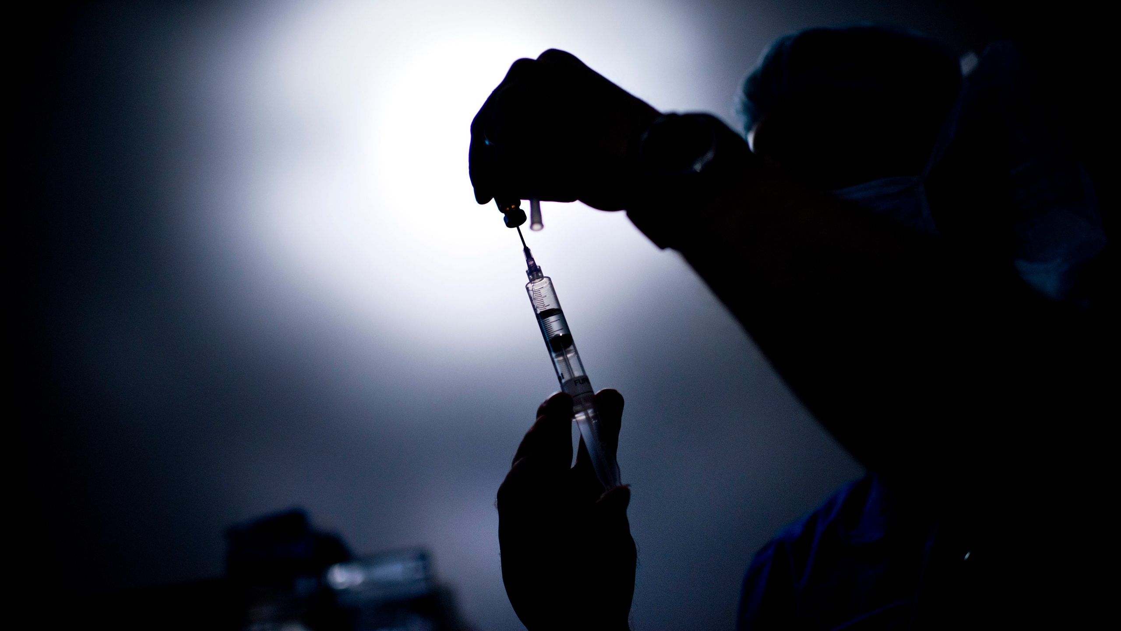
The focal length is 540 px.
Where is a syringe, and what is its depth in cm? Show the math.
Location: (569, 370)
Opposite edges: (518, 228), (612, 486)
Size in pixels = √((612 − 518)² + (486 − 228)²) = 275 px
Physical size ≈ 14.0 cm
Depth = focal length × physical size / size in pixels = 540 × 14.0 / 275 = 27.5 cm
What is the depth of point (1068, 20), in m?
0.392
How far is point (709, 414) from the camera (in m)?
0.408
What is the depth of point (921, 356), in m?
0.145
